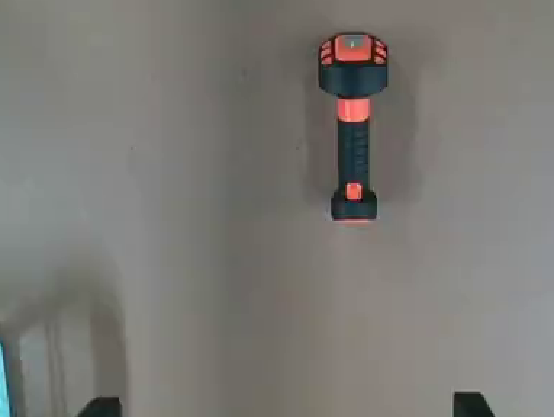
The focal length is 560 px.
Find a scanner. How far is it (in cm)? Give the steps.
Position in the image: (351, 125)
Edge pixels: (352, 32), (352, 220)
Size in the image = 220 - 32 = 188 px
Physical size: about 19.0 cm
Distance from the camera = focal length * physical size / size in the image = 560 * 19.0 / 188 = 56.6 cm
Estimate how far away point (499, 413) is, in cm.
65.9
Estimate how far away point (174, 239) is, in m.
0.649
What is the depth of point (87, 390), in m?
0.683
